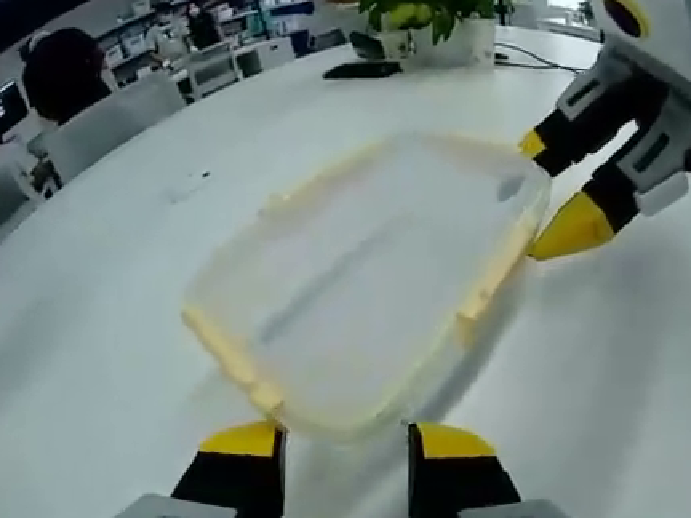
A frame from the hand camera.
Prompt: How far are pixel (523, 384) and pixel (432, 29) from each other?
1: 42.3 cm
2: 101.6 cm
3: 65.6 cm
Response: 3

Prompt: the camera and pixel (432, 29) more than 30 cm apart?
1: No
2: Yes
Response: 2

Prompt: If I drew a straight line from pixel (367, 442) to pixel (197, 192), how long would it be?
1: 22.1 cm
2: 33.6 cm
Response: 2

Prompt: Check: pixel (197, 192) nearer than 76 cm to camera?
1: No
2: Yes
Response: 2

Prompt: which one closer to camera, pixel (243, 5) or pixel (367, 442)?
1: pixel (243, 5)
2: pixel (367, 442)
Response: 2

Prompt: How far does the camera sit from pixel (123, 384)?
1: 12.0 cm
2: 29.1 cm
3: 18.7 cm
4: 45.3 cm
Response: 3

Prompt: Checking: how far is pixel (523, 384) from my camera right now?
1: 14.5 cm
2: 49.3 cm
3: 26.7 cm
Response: 1

